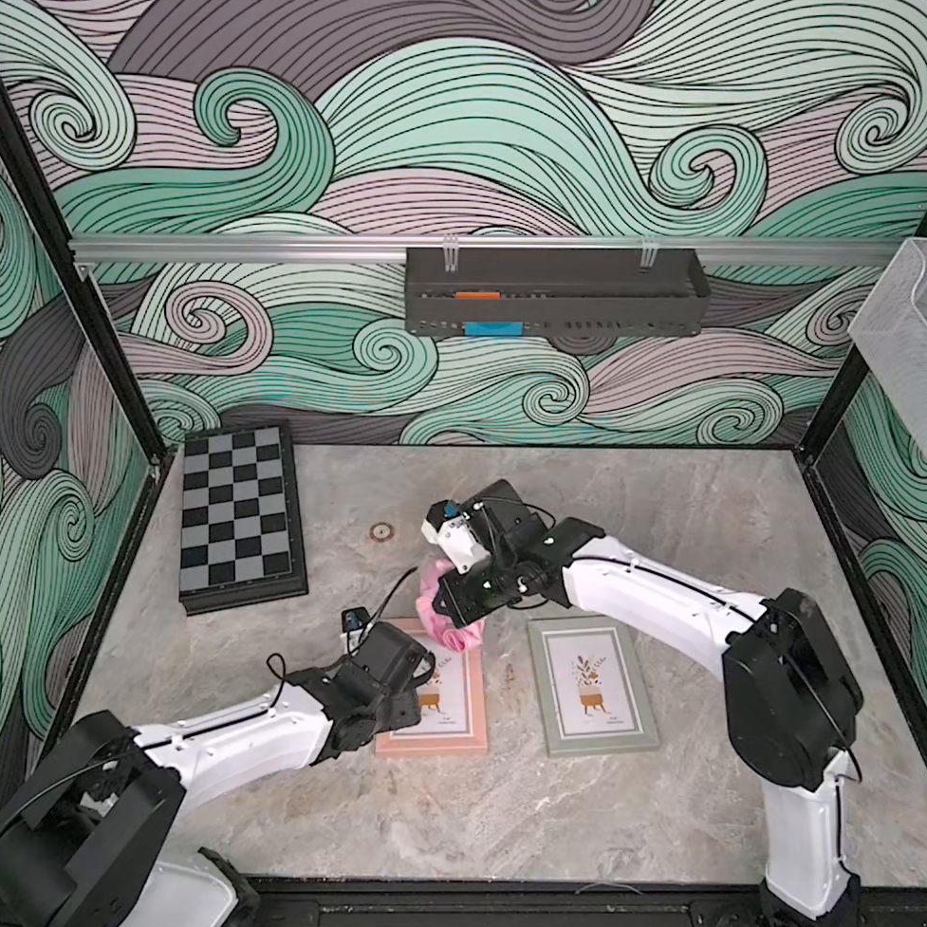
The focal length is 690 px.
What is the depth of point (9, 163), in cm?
86.7
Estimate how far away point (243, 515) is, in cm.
109.0
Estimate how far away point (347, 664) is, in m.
0.706
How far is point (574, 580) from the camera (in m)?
0.640
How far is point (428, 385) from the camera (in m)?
1.183
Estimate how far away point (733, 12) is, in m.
0.775
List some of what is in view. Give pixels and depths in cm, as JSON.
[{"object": "black white chessboard", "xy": [241, 533], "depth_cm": 106.7}]
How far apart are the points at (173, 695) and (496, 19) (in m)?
0.926
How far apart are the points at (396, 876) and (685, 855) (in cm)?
34.0
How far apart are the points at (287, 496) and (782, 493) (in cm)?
83.7
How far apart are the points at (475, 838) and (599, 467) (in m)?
0.652
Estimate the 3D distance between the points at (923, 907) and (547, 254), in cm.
91.7
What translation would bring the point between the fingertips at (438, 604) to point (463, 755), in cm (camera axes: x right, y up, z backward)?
3.2, -19.0, 2.0
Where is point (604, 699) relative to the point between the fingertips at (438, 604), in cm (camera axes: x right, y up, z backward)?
22.1, -12.9, -1.7
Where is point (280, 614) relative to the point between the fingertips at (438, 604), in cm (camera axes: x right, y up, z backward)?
-23.6, -3.0, -11.2
